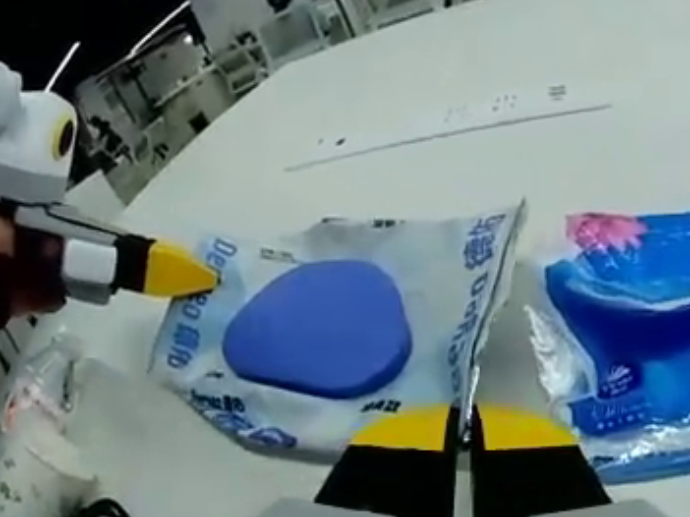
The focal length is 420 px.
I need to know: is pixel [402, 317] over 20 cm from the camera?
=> No.
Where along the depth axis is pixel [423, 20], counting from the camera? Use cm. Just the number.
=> 71.6
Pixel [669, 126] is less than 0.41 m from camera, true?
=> Yes.
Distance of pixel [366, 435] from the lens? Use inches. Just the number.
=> 3.8
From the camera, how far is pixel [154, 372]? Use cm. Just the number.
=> 25.9
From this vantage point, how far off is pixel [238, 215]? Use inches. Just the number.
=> 14.7
